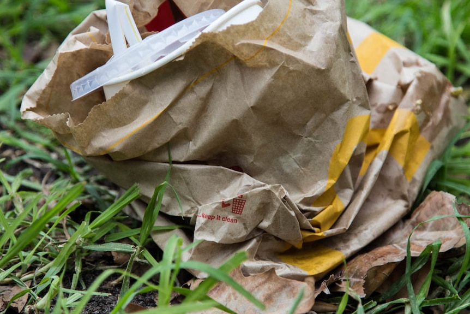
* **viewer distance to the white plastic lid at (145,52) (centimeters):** 36.9
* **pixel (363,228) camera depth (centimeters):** 41.1
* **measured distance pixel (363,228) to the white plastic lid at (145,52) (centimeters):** 16.3
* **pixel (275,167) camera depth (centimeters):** 39.2
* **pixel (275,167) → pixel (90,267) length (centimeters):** 12.3
